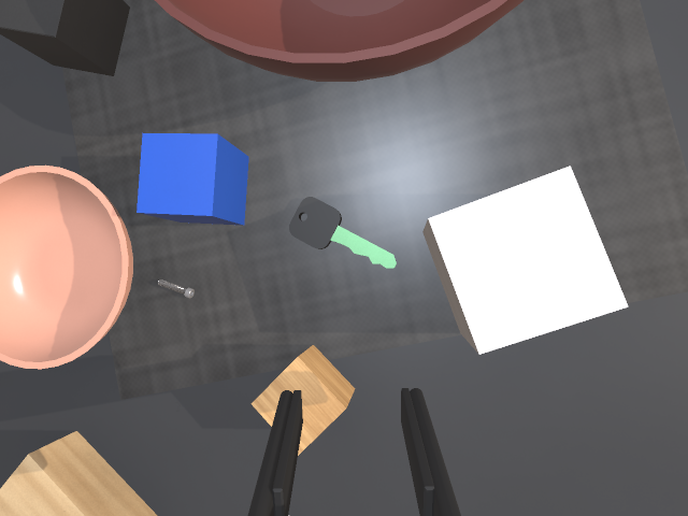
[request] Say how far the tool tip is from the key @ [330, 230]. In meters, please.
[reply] 0.079 m
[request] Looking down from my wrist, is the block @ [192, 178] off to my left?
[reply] Yes
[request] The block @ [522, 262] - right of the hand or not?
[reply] Yes
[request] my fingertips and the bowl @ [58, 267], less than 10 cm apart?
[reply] No
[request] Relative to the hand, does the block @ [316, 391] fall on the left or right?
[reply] Left
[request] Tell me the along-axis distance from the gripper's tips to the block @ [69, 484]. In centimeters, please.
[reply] 3.0 cm
